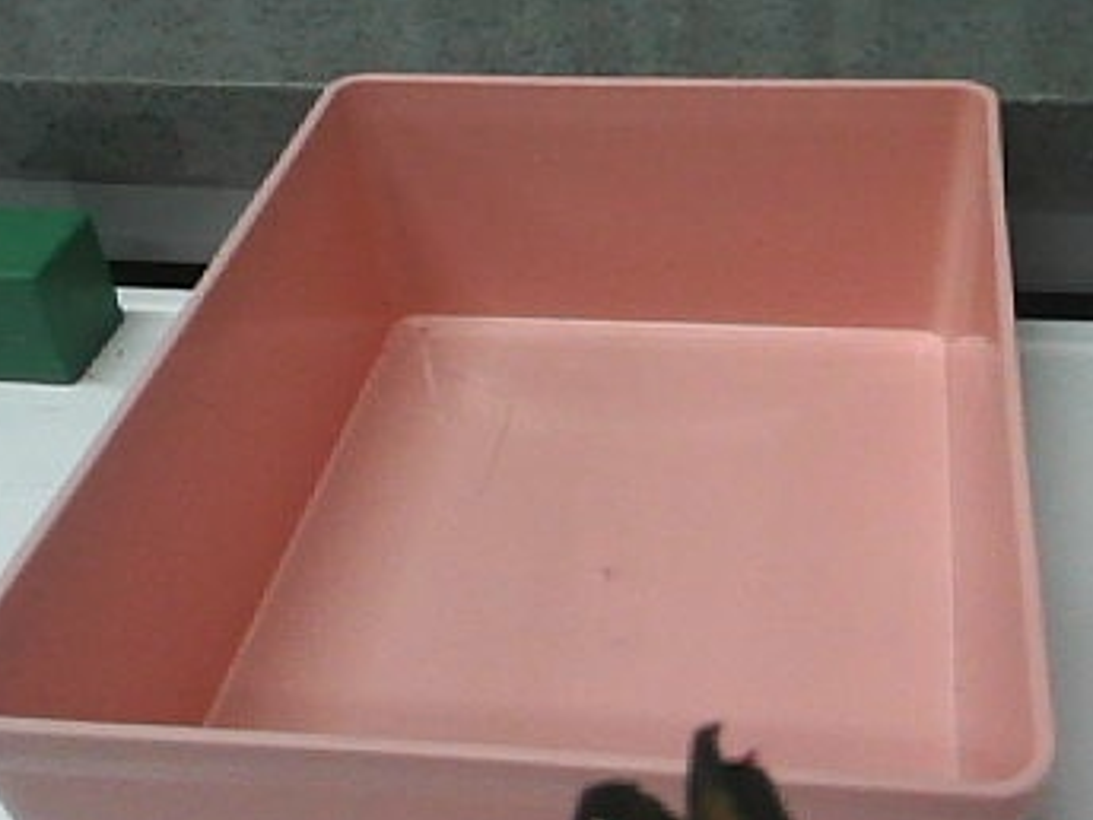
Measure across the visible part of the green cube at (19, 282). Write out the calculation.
Real size ≈ 6.7 cm
Edges: (19, 208), (19, 379)
Size in the image = 379 - 208 = 171 px
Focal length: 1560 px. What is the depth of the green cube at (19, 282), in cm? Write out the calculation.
Depth = focal length × real size / size in the image = 1560 × 6.7 / 171 = 61.1 cm
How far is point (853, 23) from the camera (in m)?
0.615
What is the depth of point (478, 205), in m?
0.593
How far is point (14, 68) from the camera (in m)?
0.613
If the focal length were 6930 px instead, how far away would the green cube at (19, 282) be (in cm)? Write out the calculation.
Depth = focal length × real size / size in the image = 6930 × 6.7 / 171 = 271.5 cm
